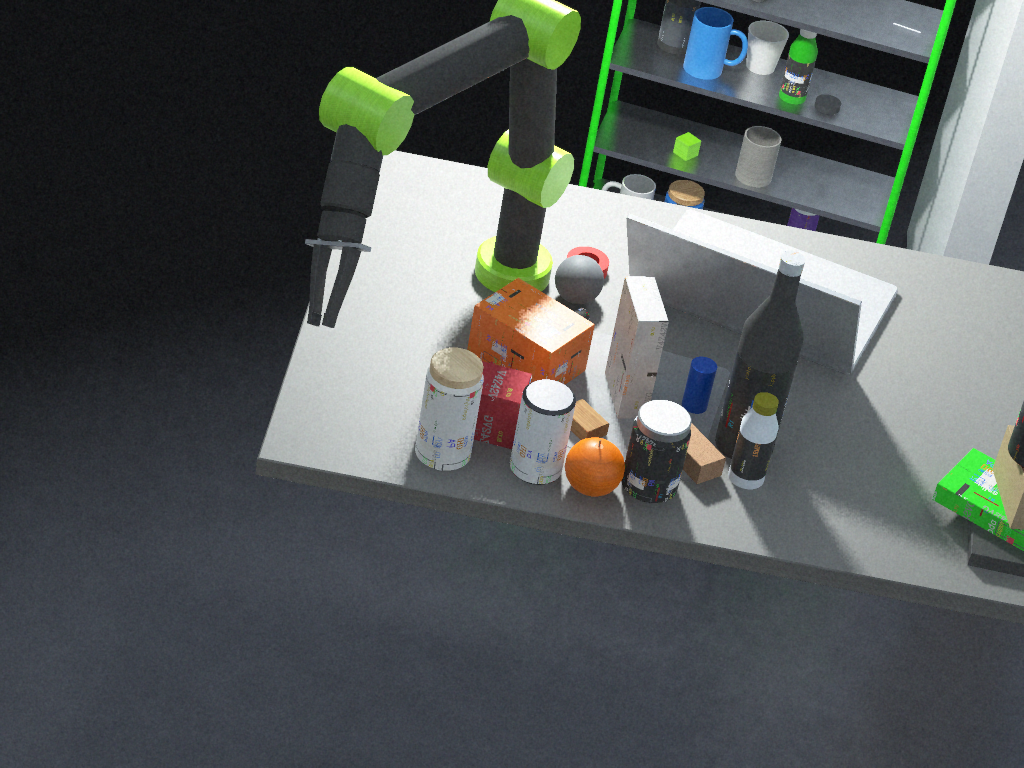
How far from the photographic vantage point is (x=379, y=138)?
2.94 metres

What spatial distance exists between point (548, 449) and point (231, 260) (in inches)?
64.43

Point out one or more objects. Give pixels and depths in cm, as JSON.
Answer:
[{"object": "jar", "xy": [657, 451], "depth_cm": 299.2}, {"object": "laptop", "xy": [747, 283], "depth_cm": 320.4}]

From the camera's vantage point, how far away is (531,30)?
302.8 centimetres

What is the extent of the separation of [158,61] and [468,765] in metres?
1.91

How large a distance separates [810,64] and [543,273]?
1.27m

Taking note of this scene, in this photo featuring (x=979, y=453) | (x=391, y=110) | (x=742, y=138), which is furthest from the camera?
(x=742, y=138)

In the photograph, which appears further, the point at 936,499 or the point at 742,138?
the point at 742,138

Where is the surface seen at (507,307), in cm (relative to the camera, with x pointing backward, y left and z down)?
(-318.7, 0.6, -9.9)

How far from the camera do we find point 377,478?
3.02 meters

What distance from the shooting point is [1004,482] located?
3068 mm

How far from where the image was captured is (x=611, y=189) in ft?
15.87

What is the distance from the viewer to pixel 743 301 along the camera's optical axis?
10.678 feet

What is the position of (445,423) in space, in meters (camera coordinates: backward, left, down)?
(-2.991, 0.081, 0.048)

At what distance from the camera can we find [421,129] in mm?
4929

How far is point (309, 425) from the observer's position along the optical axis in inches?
121.18

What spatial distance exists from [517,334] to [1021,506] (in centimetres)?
66.7

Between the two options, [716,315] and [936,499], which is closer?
[936,499]
